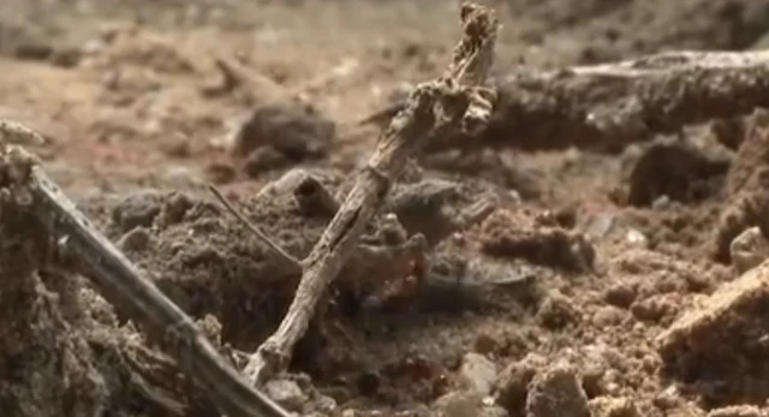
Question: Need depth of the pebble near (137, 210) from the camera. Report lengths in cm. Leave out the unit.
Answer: 47.8

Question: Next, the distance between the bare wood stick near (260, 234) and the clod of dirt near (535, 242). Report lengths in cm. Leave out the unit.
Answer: 9.3

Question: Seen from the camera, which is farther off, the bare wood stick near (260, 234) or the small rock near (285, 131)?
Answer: small rock

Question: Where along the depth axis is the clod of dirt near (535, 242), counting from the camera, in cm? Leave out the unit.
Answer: 50.5

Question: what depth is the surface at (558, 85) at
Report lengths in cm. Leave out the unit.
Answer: 59.2

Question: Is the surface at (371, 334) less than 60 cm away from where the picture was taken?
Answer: Yes.

